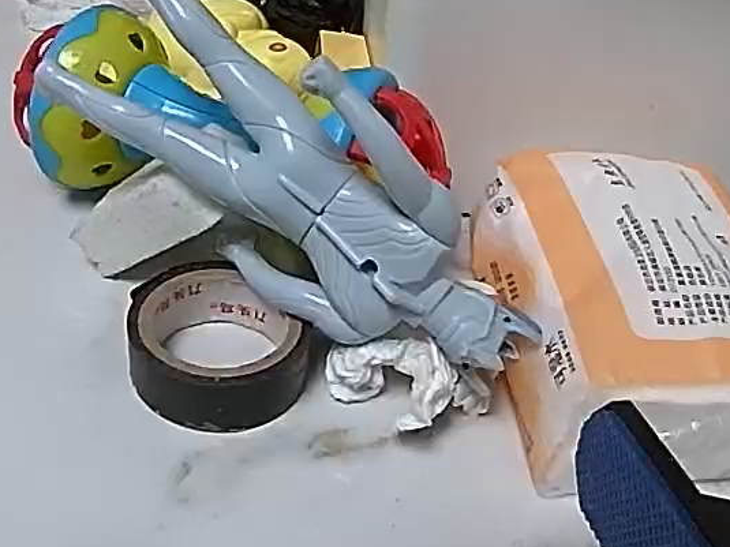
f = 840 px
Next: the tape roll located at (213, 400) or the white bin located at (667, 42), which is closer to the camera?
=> the tape roll
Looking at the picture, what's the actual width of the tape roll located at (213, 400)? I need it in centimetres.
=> about 4.8 centimeters
